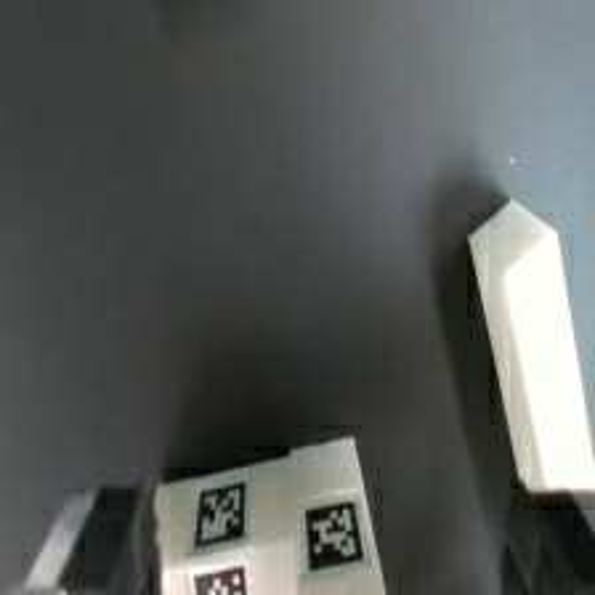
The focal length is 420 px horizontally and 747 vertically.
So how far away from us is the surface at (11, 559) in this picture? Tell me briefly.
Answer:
Maybe 196 mm.
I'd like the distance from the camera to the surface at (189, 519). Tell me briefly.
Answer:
Close to 178 mm.
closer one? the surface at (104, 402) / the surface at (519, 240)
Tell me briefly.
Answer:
The surface at (519, 240), I think.
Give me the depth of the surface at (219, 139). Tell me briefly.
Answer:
Estimated at 166 mm.
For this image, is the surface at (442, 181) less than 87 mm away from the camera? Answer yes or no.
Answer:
No.
